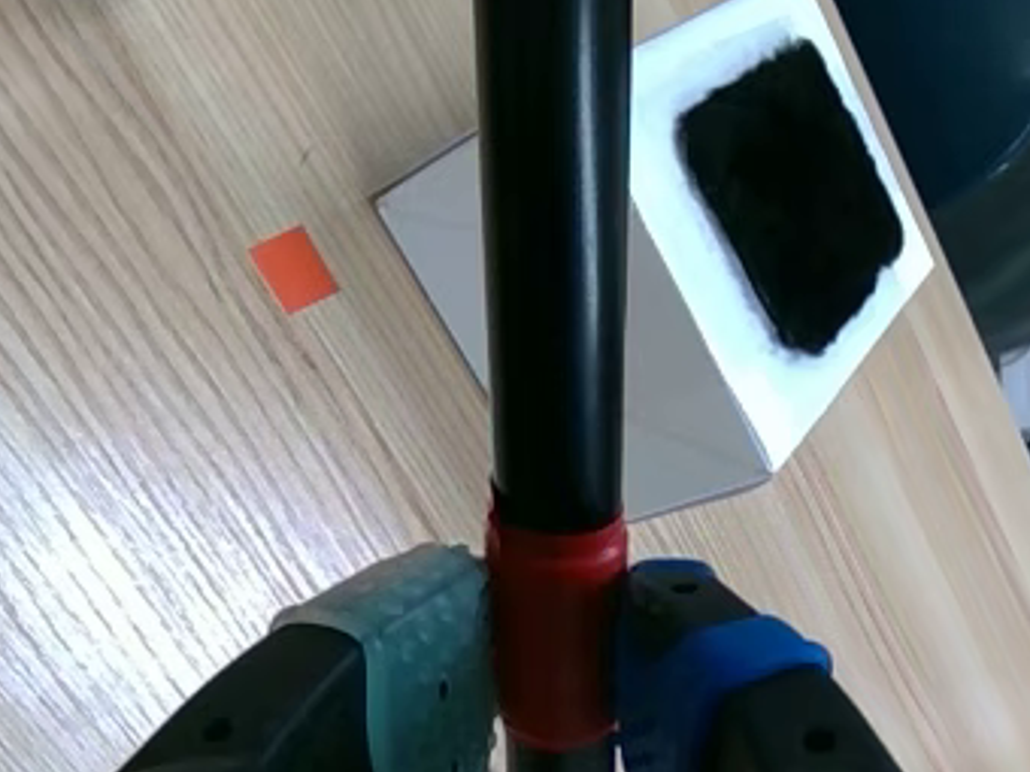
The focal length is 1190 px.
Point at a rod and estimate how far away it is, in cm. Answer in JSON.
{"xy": [558, 243], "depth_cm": 9.7}
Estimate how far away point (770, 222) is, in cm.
34.1
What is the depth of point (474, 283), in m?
0.334
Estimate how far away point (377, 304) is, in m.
0.326
